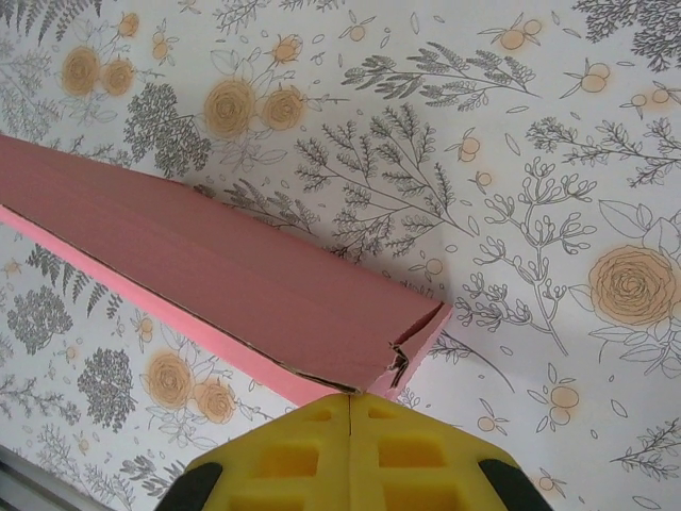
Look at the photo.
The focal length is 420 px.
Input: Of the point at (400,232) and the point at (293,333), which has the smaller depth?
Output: point at (293,333)
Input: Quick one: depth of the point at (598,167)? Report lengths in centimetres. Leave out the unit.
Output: 20.8
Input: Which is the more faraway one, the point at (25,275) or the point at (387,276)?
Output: point at (25,275)
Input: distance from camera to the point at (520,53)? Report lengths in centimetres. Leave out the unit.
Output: 22.1
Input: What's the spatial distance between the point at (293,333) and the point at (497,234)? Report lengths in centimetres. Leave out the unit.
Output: 15.0
